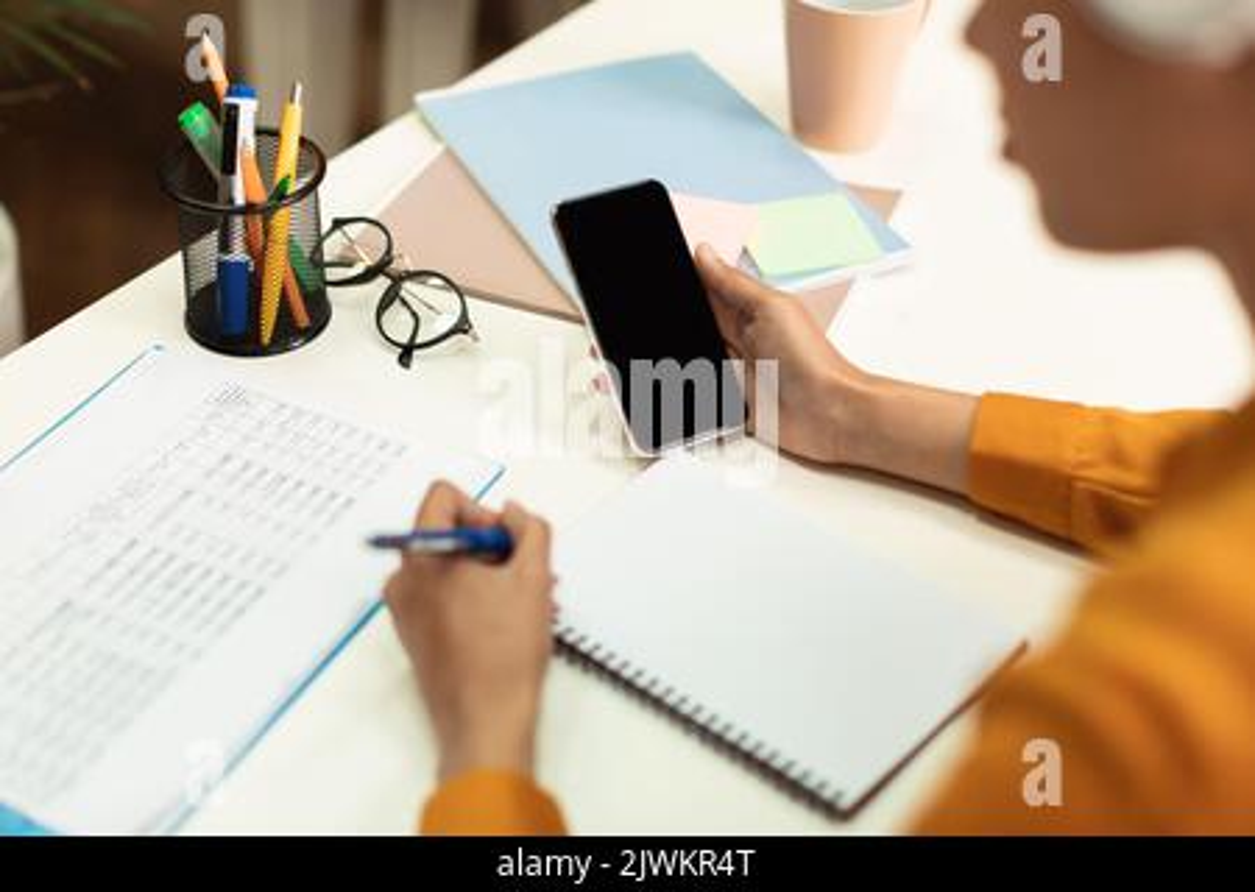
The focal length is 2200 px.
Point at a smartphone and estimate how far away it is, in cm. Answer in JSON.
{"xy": [651, 319], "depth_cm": 111.1}
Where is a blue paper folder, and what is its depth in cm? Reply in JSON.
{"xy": [626, 143], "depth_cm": 131.4}
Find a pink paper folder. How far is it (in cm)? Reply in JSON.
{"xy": [500, 252], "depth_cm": 122.5}
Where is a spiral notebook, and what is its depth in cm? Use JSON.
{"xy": [771, 631], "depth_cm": 99.4}
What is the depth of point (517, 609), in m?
0.97
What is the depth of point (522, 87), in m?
1.38
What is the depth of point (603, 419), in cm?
112.2
